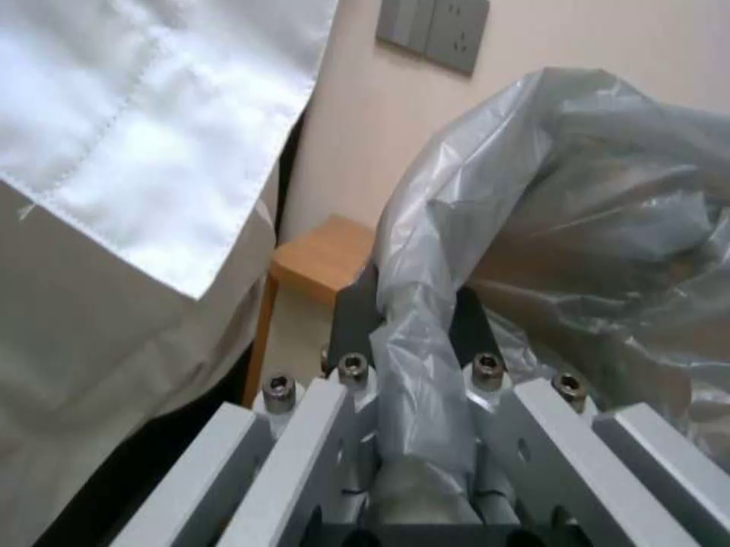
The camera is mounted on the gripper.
(1) Depth of the point at x=269, y=66 from the viewer? No need to be exact.
Solution: approx. 0.11m
(2) Estimate the distance from the camera to the point at x=372, y=74. No need to be exact.
Solution: approx. 0.64m
(3) Find the distance between the point at x=169, y=377 and the camera. No need to be exact.
Solution: approx. 0.24m
(4) What is the Euclidean distance between the point at x=372, y=74 and the point at x=269, y=66? No need to be exact.
Solution: approx. 0.57m
(5) How far is it from the point at x=99, y=158 over to the point at x=544, y=122? No need to be exact.
Solution: approx. 0.13m
(6) Between the point at x=247, y=50 and the point at x=407, y=212, what's the distance? No need to be exact.
Solution: approx. 0.06m
